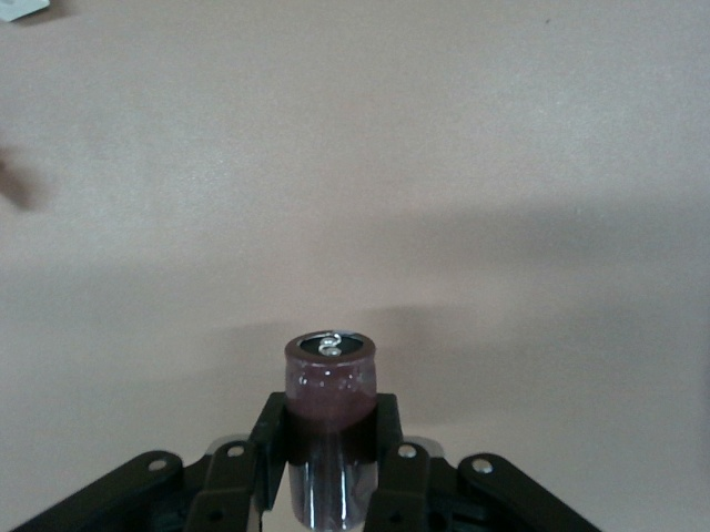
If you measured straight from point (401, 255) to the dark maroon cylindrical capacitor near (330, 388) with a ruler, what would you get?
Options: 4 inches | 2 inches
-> 4 inches
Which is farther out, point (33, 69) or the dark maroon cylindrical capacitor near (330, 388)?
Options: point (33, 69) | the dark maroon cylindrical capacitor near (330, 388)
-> point (33, 69)
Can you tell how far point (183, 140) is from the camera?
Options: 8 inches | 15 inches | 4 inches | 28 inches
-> 8 inches
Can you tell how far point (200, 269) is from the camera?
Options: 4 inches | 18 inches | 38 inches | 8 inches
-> 8 inches
